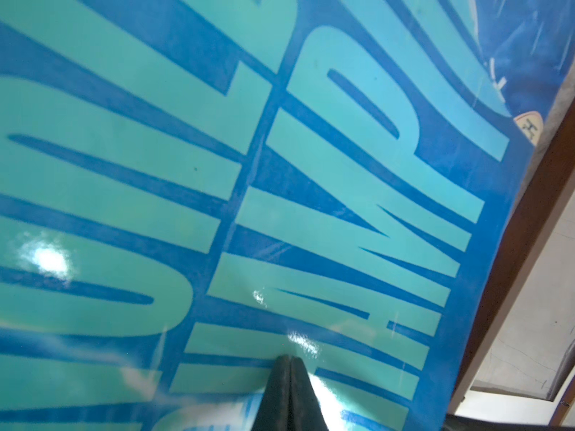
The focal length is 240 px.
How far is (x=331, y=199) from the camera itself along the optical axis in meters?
0.08

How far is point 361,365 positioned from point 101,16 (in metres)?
0.14

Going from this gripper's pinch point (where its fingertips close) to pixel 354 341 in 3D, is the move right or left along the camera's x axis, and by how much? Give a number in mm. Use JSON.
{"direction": "right", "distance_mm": 31}

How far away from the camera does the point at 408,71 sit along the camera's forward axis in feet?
0.28

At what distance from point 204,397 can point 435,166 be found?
0.12m

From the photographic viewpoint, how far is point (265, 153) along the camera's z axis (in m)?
0.07

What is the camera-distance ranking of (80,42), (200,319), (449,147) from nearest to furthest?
(80,42) → (200,319) → (449,147)

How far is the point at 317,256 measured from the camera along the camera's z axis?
0.09m

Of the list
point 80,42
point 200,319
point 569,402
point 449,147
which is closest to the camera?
point 80,42

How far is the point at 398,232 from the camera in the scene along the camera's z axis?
101 millimetres

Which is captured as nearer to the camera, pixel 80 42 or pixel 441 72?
pixel 80 42

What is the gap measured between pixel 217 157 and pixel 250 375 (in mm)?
71

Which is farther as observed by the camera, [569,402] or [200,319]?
[569,402]

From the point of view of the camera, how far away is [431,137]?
0.10 meters

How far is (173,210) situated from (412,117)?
0.09 m

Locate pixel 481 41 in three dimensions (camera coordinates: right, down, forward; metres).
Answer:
(0.074, -0.062, 0.096)

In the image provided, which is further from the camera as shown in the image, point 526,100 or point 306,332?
point 526,100

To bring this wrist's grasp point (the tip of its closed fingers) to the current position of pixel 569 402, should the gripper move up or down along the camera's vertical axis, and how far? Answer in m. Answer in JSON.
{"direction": "down", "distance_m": 0.169}

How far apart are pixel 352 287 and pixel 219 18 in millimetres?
91

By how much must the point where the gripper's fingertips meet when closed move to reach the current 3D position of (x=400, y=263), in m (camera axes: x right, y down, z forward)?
(0.051, -0.036, 0.014)

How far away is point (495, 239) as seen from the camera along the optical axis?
13.2cm

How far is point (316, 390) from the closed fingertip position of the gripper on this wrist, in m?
0.02

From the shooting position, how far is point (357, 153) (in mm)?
84

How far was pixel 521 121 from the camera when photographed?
0.12m

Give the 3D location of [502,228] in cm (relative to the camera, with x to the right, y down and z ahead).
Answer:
(11.9, 0.7, 13.4)

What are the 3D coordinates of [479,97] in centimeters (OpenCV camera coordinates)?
(8.0, -4.5, 10.3)

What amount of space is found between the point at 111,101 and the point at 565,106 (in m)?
0.21
